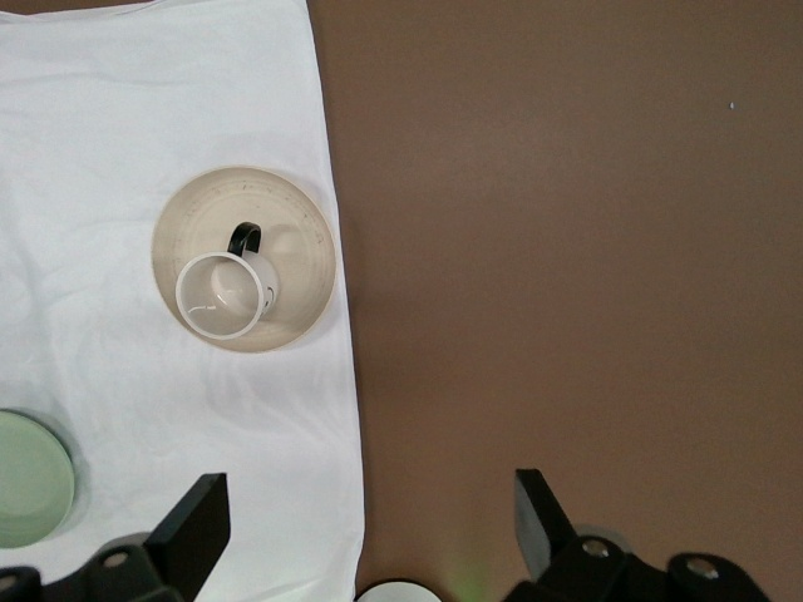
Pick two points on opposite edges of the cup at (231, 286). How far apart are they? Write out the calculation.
Actual size: about 11.5 cm
Edge pixels: (186, 320), (268, 260)
Size in the image = sqrt((268 - 186)^2 + (320 - 260)^2) = 102 px
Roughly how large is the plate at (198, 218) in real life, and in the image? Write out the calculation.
Actual size: about 22.6 cm
Edge pixels: (244, 167), (244, 351)
Size in the image = 351 - 167 = 184 px
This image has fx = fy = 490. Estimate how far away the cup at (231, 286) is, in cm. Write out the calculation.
Distance from the camera = focal length * actual size / size in the image = 490 * 11.5 / 102 = 55.2 cm
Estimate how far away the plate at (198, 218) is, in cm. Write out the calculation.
Distance from the camera = focal length * actual size / size in the image = 490 * 22.6 / 184 = 60.2 cm
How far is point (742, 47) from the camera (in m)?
0.551
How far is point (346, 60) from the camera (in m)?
0.568
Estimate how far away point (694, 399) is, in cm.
62.4
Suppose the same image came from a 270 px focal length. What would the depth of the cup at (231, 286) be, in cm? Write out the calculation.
Distance from the camera = focal length * actual size / size in the image = 270 * 11.5 / 102 = 30.4 cm
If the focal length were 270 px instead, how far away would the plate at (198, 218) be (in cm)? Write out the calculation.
Distance from the camera = focal length * actual size / size in the image = 270 * 22.6 / 184 = 33.2 cm
